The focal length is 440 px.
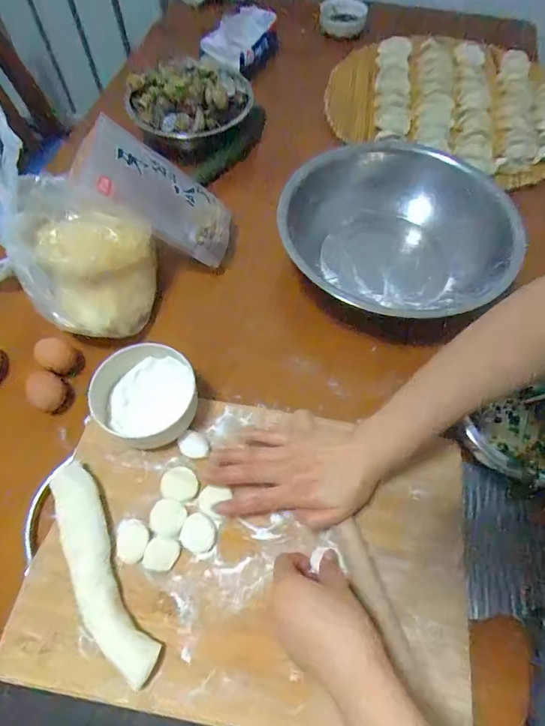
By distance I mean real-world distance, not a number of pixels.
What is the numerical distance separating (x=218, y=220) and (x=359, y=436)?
0.348m

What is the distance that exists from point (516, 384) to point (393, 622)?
24.1 centimetres

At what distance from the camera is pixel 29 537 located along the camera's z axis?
443mm

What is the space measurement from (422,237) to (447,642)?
0.536 meters

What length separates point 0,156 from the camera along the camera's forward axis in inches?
18.53

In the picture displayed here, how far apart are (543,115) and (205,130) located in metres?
0.575

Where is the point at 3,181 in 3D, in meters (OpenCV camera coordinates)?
(-0.296, -0.200, 0.482)

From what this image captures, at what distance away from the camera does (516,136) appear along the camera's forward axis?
0.718m

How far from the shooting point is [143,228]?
21.45 inches

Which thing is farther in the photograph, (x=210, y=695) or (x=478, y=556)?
(x=478, y=556)

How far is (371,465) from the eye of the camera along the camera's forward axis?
0.438 meters

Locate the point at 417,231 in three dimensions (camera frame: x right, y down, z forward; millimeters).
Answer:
(224, -204, 680)

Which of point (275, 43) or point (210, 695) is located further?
point (275, 43)

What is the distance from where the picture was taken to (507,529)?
437mm

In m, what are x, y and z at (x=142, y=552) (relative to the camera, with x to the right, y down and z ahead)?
(-0.128, 0.186, 0.431)

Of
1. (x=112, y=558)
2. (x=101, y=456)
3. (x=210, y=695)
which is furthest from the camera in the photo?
(x=101, y=456)

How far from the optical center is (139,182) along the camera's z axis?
54.6cm

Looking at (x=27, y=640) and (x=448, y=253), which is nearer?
(x=27, y=640)

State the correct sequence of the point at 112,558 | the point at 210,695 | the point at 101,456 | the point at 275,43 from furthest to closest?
the point at 275,43, the point at 101,456, the point at 112,558, the point at 210,695

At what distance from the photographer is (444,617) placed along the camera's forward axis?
1.369 feet

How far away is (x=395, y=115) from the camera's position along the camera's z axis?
74.1 centimetres

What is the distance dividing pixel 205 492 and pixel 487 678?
1.031 feet

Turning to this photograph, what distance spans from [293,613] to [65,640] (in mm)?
224
